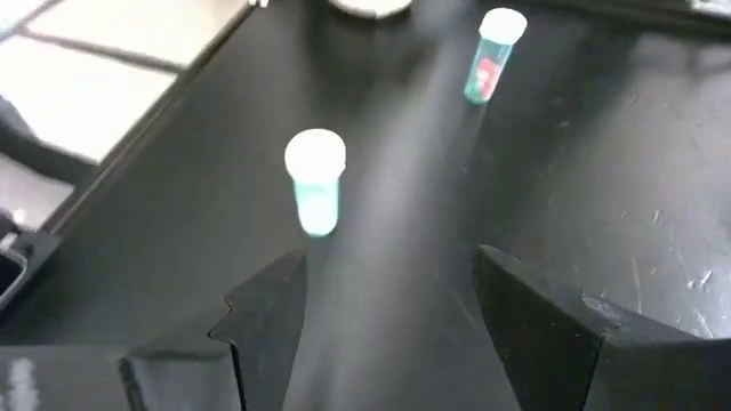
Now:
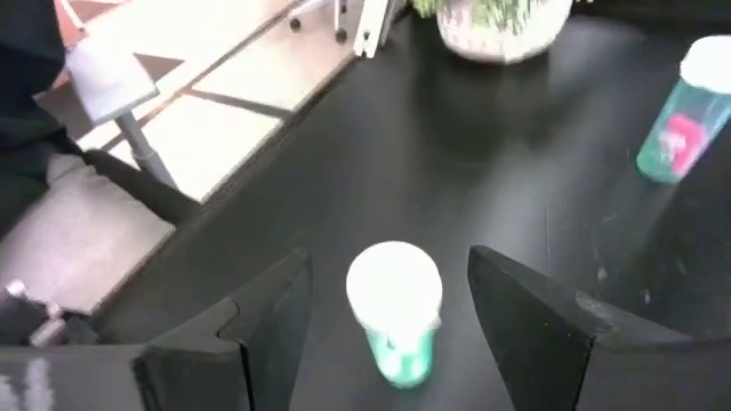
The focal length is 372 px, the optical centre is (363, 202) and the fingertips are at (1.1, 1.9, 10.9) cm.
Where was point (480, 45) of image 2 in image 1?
[355, 2]
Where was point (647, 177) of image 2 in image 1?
[470, 101]
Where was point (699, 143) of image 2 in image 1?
[496, 76]
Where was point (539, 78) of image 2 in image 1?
[403, 29]
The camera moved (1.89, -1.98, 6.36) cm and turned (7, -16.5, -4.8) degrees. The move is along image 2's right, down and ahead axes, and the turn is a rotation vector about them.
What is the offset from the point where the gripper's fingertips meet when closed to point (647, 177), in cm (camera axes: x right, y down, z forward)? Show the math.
Same point in image 1: (470, 101)
Lens distortion: small
With the camera's turn undone = (470, 101) rotated by (-7, 16.5, 4.8) degrees = (603, 153)
Parallax in x = 603 - 647 = -44 px
Pixels from centre = 603 - 363 = 240 px
Depth = (focal length * move right - pixels from centre * move ahead) / parallax = (372 * 1.89 - 240 * 6.36) / (-44) = (703.08 - 1526.4) / (-44) = -823.32 / (-44) = 18.7 cm
Right of the camera: about 14.4 cm
Down from the camera: about -1.3 cm
Offset = (right, down, depth) - fingertips = (14.4, -1.3, 18.7) - (1.1, 1.9, 10.9) = (13.3, -3.2, 7.8) cm
Between the fingers? no
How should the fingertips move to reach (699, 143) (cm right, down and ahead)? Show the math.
Same point in image 1: (496, 76)
Lens distortion: too large to triangulate
Depth: about 15.8 cm
Right of the camera: about 14.5 cm
Down from the camera: about -2.6 cm
Offset = (right, down, depth) - fingertips = (14.5, -2.6, 15.8) - (1.1, 1.9, 10.9) = (13.4, -4.5, 4.9) cm
Between the fingers? no
